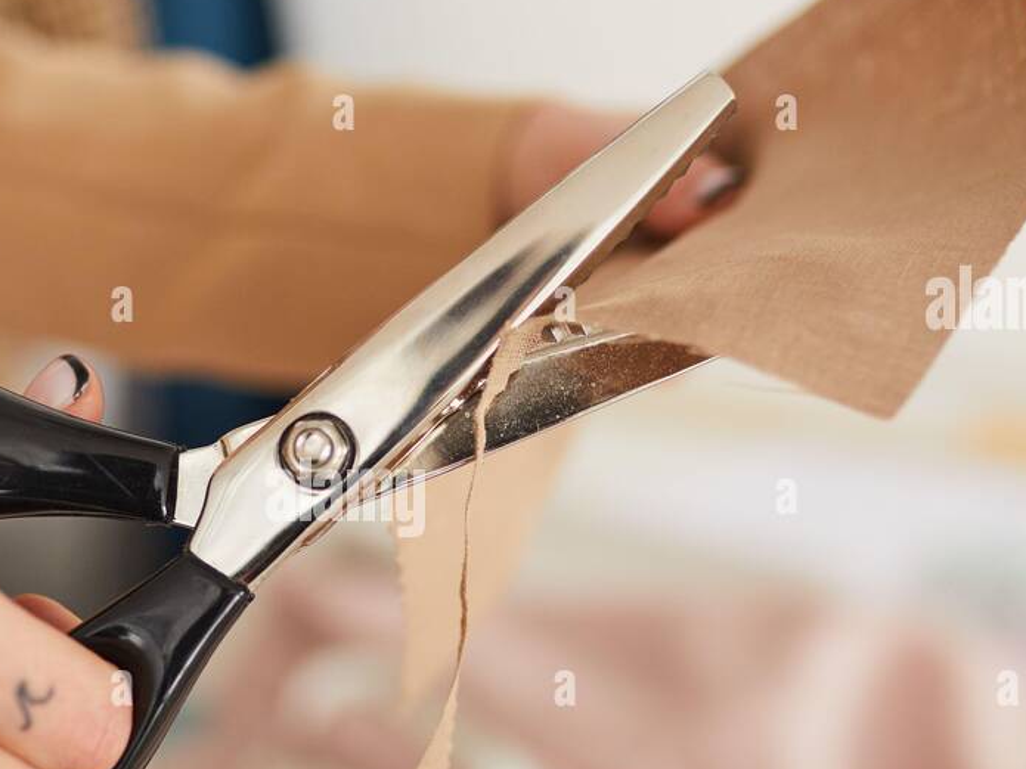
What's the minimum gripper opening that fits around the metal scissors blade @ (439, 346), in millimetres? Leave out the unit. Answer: 27
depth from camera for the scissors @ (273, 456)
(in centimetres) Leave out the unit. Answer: 31.8
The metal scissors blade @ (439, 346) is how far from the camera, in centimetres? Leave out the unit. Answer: 31.2
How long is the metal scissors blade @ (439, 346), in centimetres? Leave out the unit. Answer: 13.3
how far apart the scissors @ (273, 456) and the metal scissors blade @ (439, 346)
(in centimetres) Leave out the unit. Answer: 3.8
